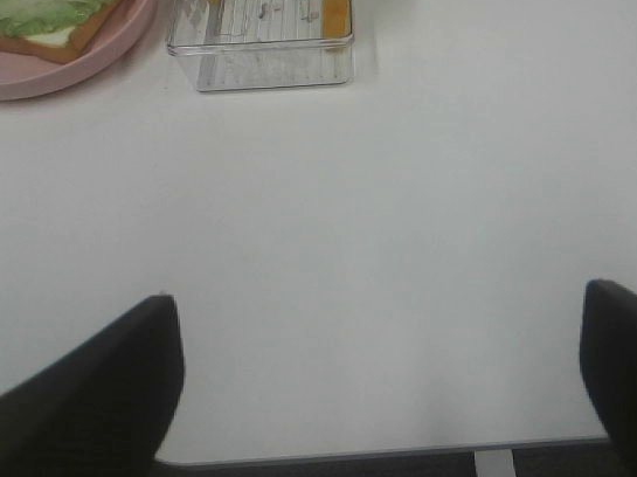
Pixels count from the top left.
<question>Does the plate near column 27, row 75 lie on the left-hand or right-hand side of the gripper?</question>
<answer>left</answer>
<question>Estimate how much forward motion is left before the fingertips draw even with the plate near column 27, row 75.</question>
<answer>roughly 35.3 centimetres</answer>
